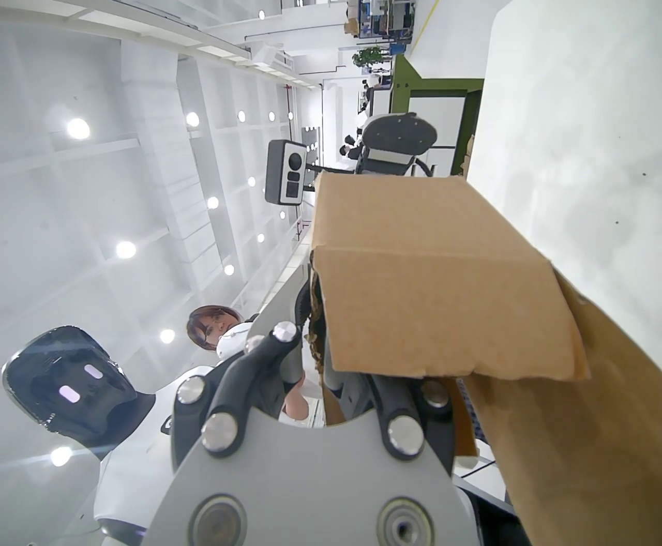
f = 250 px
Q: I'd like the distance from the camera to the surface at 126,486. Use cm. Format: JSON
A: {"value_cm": 31.2}
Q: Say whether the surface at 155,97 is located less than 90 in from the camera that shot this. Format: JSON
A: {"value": false}
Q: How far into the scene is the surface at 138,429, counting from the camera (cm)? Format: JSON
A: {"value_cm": 37.6}
